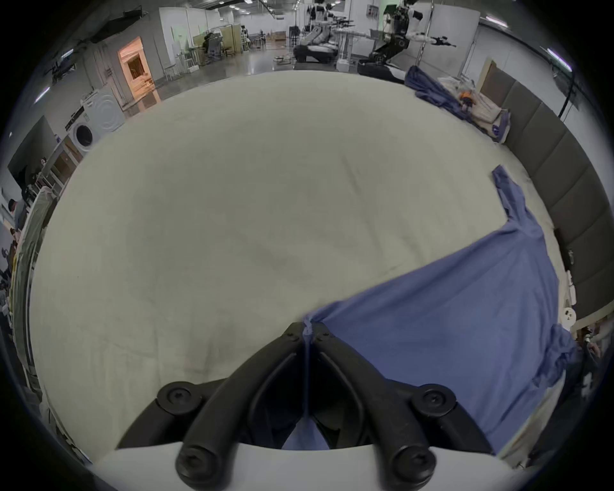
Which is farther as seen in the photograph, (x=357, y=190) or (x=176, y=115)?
(x=176, y=115)

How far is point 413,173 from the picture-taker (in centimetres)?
20.4

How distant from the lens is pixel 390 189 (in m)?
0.188

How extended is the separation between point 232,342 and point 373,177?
0.713 ft

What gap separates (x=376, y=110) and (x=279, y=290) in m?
0.386

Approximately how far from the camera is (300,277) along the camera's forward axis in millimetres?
143

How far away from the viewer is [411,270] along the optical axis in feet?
0.484

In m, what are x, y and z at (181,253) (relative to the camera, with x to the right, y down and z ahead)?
(-0.121, 0.006, 0.148)

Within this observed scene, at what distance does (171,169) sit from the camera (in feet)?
0.657

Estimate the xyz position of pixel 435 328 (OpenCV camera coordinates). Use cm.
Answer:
(11.3, 7.2, 12.4)

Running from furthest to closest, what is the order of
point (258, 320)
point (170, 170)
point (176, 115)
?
point (176, 115) → point (170, 170) → point (258, 320)

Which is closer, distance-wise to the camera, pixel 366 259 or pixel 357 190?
pixel 366 259

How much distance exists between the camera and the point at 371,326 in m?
0.127

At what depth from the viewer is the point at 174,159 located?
212mm

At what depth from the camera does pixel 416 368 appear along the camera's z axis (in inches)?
4.31

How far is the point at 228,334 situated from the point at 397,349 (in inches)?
5.27

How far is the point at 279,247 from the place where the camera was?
0.154m

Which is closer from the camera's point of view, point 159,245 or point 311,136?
point 159,245

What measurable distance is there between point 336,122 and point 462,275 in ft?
0.921

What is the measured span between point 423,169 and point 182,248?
313 mm

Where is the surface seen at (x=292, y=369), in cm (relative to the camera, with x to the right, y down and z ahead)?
(-0.7, 5.8, 7.4)

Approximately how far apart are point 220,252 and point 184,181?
0.412 ft

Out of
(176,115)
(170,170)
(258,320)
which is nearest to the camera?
(258,320)
